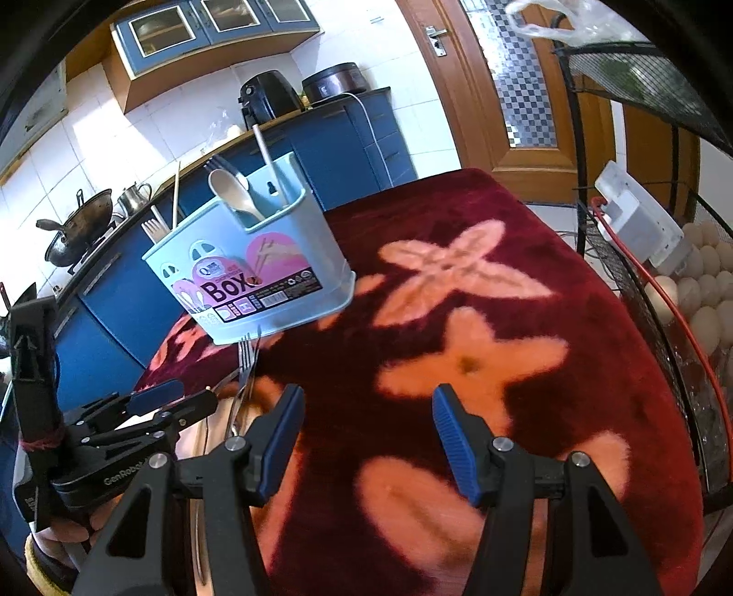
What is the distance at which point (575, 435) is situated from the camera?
0.099 m

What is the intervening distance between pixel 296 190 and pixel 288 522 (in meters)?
0.257

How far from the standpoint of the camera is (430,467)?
121 mm

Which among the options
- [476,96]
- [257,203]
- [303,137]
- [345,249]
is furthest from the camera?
[476,96]

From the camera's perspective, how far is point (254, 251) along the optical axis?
0.701ft

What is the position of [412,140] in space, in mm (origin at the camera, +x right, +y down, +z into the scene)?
(258, -1008, 1354)

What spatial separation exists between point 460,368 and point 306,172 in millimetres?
1012

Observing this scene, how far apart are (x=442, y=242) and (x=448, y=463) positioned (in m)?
0.216

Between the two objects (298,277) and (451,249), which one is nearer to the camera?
(298,277)

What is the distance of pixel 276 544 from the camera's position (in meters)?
0.113

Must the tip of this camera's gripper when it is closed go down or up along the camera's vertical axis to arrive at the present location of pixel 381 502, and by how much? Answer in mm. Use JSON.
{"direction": "down", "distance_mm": 54}

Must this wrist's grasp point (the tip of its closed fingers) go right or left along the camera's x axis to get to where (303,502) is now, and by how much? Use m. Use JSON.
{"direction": "left", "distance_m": 0.037}

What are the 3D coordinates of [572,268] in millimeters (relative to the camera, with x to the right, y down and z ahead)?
(163, -39, 177)

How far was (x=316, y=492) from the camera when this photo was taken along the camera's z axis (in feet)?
0.432

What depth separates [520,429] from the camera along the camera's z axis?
0.377 feet

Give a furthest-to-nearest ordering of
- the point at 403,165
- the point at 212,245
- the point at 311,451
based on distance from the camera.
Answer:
the point at 403,165
the point at 212,245
the point at 311,451

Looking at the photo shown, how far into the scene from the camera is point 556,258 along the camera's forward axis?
19.3cm

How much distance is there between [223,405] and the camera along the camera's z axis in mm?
207

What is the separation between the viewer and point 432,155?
1369 mm

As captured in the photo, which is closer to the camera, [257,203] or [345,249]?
[257,203]

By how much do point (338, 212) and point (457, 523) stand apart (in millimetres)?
453

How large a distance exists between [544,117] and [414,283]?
1.346 m

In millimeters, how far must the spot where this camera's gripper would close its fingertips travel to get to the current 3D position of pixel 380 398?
36

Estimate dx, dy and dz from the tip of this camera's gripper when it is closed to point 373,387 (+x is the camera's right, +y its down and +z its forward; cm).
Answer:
(0.2, 0.7, 4.1)

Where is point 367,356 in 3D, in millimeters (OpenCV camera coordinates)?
(0, 27, 193)

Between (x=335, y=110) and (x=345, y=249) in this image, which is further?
(x=335, y=110)

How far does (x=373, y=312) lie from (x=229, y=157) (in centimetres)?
79.6
